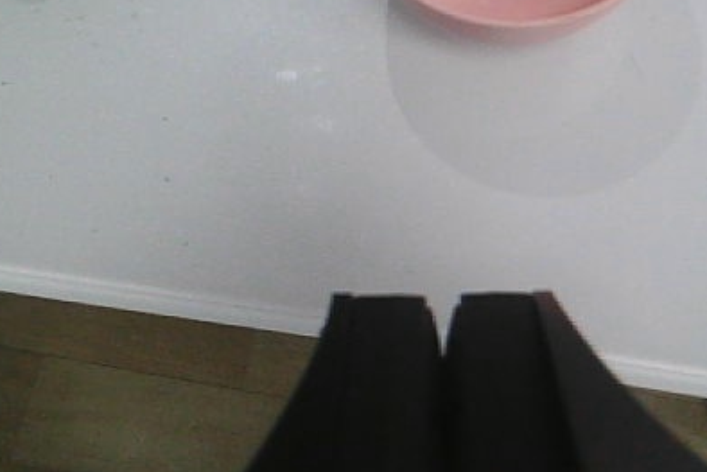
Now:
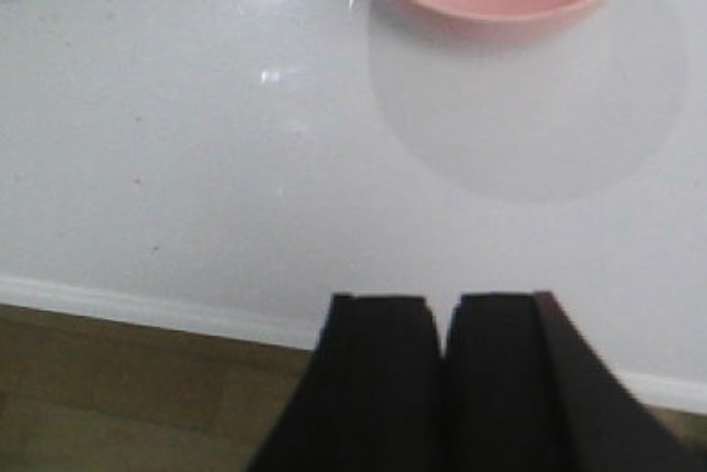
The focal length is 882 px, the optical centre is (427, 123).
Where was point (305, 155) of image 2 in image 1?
[324, 153]
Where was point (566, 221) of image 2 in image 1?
[577, 218]
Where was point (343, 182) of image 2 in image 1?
[361, 179]
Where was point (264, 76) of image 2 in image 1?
[284, 74]
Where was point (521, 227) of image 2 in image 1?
[533, 223]
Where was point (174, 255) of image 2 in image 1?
[200, 251]
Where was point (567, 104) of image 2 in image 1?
[580, 102]
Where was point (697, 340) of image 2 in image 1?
[703, 335]
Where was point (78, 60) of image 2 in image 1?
[104, 59]
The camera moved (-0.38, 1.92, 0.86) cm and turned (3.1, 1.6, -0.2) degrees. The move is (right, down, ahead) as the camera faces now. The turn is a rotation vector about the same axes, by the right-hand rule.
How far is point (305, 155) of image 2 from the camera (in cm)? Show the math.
In image 1: (324, 153)
Lens distortion: small
Without the rotation = (324, 153) rotated by (-3.1, -1.6, 0.2) degrees = (298, 201)
Disparity in y = 201 - 155 = 46 px
Pixels from centre = 201 - 123 = 78 px
Depth = (focal length · move down - pixels from centre · move ahead) / disparity = (882 · 1.92 - 78 · 0.86) / 46 = (1693.44 - 67.08) / 46 = 1626.36 / 46 = 35.4 cm
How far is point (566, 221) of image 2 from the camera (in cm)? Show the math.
In image 1: (577, 218)
Lens distortion: small
Without the rotation = (577, 218) rotated by (-3.1, -1.6, 0.2) degrees = (552, 267)
Disparity in y = 267 - 221 = 46 px
Pixels from centre = 267 - 123 = 144 px
Depth = (focal length · move down - pixels from centre · move ahead) / disparity = (882 · 1.92 - 144 · 0.86) / 46 = (1693.44 - 123.84) / 46 = 1569.6 / 46 = 34.1 cm
